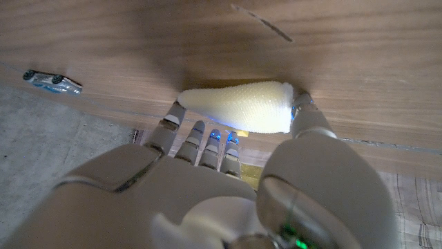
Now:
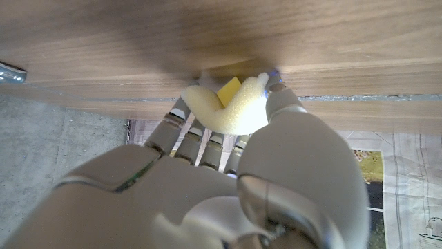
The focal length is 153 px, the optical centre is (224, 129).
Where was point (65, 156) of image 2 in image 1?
[73, 157]
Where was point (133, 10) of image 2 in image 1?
[199, 73]
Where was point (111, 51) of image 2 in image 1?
[165, 87]
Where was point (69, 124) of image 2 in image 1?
[83, 127]
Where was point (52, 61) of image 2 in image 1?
[112, 84]
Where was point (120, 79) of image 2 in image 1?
[157, 102]
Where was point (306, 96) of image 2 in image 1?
hidden
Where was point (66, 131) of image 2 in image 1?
[79, 134]
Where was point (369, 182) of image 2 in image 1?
hidden
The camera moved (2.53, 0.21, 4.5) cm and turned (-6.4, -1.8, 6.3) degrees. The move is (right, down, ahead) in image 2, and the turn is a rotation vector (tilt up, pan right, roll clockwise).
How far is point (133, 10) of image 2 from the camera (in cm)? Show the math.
Match in image 1: (199, 73)
Lens distortion: small, but non-square pixels can throw off triangulation
Depth by eye ≈ 8.2 cm
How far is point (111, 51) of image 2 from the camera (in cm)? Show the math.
Match in image 1: (165, 87)
Lens distortion: small, but non-square pixels can throw off triangulation
Depth by eye ≈ 12.4 cm
